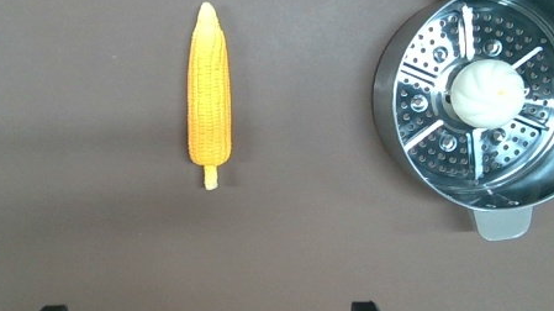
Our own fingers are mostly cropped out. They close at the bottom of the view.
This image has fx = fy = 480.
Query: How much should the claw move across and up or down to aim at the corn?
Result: 2.3 centimeters left / 9.3 centimeters up
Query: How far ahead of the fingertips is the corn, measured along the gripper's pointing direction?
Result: 37.2 centimeters
